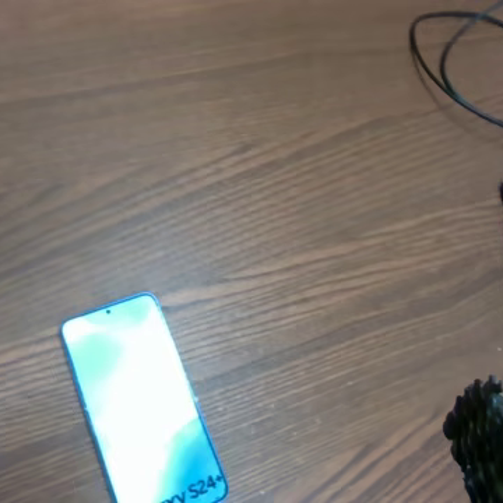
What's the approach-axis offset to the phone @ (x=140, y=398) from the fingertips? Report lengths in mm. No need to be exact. 177 millimetres
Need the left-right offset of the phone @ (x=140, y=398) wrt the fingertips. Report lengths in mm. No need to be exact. 49 millimetres to the left
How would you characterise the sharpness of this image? Slightly blurry and soft.
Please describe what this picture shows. The picture shows a smartphone-like device with a bright, pale blue display lying on a brown wood-grain surface, with a looped black cord at the upper right and a dark, textured object at the lower right edge.
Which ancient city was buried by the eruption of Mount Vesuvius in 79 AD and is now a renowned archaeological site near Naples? The city was Pompeii.
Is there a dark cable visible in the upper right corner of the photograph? Yes, a looped dark cable is visible there.
